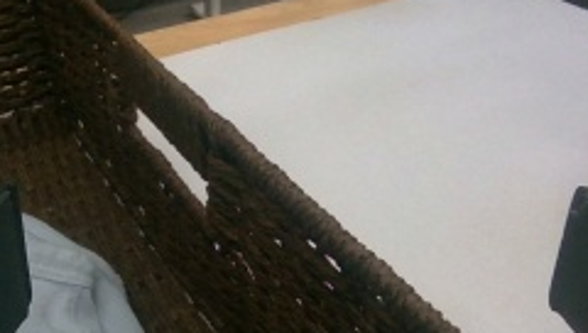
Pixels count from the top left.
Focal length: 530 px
Operator: Find the depth of point (405, 268). Report lengths in cm.
Robot: 30.2
Operator: Next, the distance between point (207, 42) and point (554, 231). Report lengths in cm.
Robot: 36.6
Operator: Checking: how far is point (405, 268) from point (13, 28)? Report lengths in cm.
Robot: 29.1
